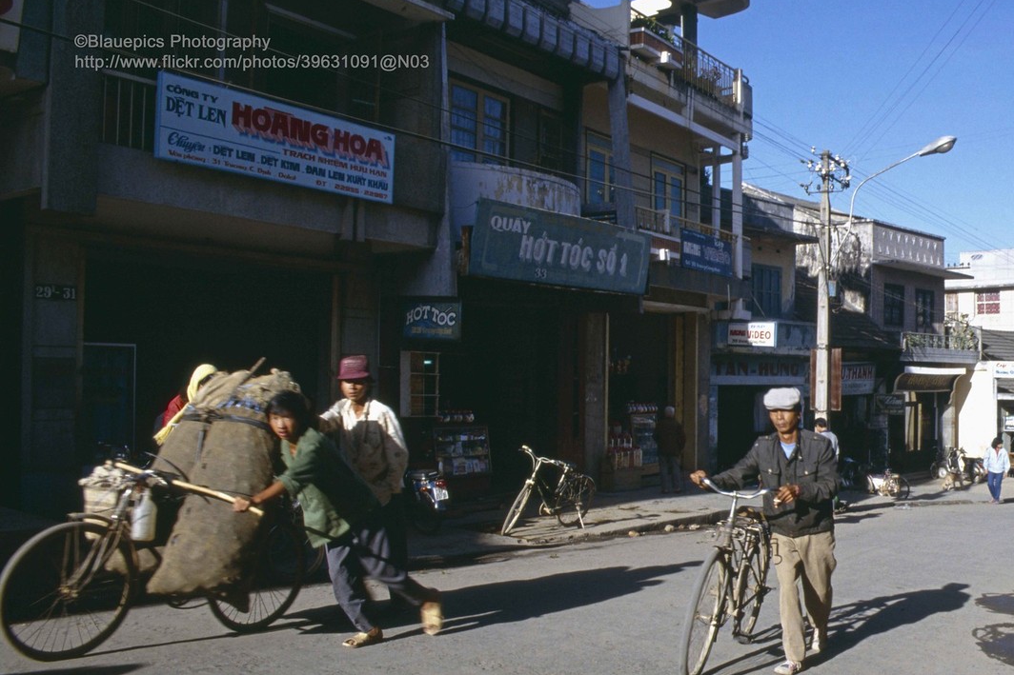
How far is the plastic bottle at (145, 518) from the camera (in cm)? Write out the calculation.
Edges: (146, 488), (142, 542)
True size ≈ 31.9 cm
Size in pixels = √((146 − 142)² + (542 − 488)²) = 54 px
Focal length ≈ 970 px
Distance = focal length × true size / size in pixels = 970 × 31.9 / 54 = 573.0 cm
